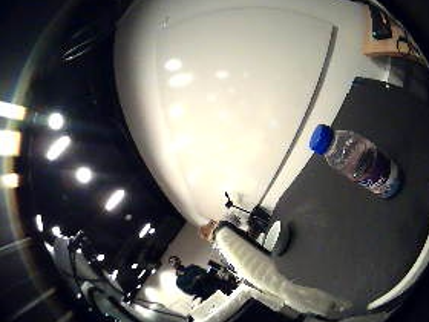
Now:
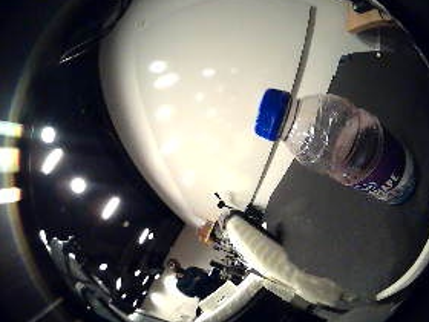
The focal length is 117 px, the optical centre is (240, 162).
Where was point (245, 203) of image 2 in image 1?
[253, 204]
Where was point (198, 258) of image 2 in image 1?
[199, 256]
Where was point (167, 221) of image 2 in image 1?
[169, 218]
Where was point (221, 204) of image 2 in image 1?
[229, 204]
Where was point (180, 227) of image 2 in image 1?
[180, 225]
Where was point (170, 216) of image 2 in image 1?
[173, 213]
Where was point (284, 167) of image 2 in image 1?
[296, 171]
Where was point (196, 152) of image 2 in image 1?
[211, 152]
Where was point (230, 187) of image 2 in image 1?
[239, 188]
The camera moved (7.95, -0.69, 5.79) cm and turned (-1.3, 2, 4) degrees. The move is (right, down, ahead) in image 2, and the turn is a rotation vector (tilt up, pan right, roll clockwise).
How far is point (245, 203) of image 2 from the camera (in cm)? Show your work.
Match in image 1: (253, 204)
Lens distortion: small
With the camera's turn undone = (253, 204) rotated by (1.3, -2, -4) degrees = (252, 200)
Parallax in x = 252 - 245 = 7 px, too small to triangulate
Depth by eye ≈ 133.3 cm
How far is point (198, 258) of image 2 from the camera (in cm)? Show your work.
Match in image 1: (199, 256)
Lens distortion: too large to triangulate
Depth by eye ≈ 443.4 cm
